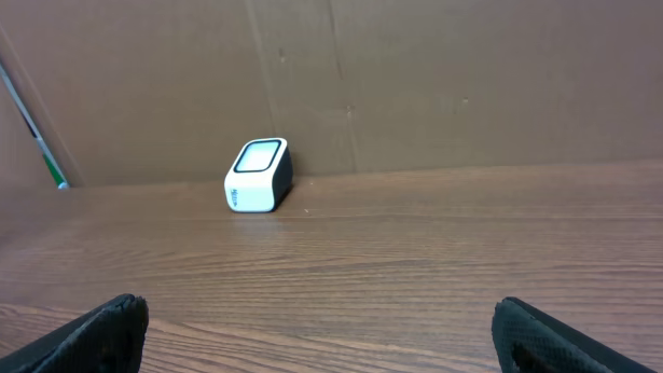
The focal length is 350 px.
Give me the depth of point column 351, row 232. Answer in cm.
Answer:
47.5 cm
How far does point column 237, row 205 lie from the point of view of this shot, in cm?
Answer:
58.1 cm
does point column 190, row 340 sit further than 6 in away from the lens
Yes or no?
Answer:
Yes
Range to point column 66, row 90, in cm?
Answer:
78.9 cm
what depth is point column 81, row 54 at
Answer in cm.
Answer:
73.0 cm
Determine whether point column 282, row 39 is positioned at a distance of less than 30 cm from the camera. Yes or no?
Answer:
No
